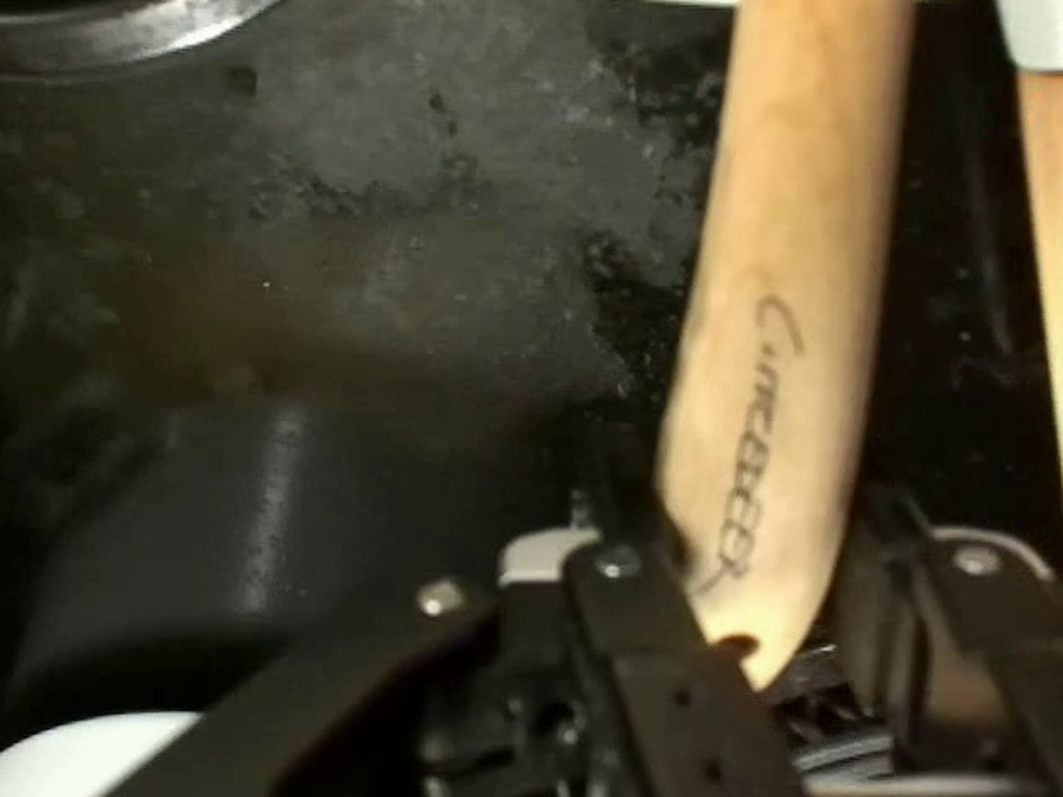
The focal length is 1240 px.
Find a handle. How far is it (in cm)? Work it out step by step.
Position in the image: (769, 400)
Edges: (707, 215), (885, 242)
Size in the image = sqrt((885 - 707)^2 + (242 - 215)^2) = 180 px
Physical size ≈ 2.0 cm
Depth = focal length * physical size / size in the image = 1240 * 2.0 / 180 = 13.8 cm
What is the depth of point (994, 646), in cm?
11.0
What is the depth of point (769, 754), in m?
0.092
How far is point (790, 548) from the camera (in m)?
0.145
